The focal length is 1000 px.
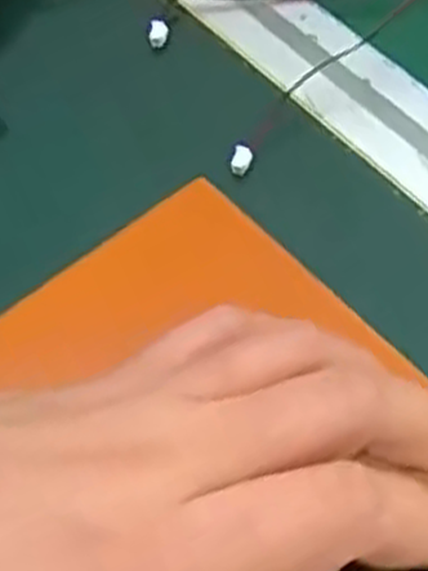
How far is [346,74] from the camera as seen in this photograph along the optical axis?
0.379 m

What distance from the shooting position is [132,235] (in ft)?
1.069

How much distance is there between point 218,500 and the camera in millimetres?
201

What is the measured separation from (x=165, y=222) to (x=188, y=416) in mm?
125

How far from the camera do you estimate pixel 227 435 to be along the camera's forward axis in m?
0.210

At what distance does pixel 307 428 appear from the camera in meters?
0.208

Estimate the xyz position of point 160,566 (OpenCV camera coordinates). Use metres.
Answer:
(-0.010, 0.052, 0.196)

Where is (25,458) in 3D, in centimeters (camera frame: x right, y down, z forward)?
(-3.7, 3.4, 20.9)

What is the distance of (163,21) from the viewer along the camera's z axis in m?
0.394

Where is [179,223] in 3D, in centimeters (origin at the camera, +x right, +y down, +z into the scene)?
(-1.1, -2.0, 32.9)

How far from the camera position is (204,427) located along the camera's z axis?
0.211m

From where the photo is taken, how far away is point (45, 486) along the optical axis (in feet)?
0.674

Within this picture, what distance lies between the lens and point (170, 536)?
19.8cm

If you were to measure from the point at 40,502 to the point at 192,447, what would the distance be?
0.100 ft
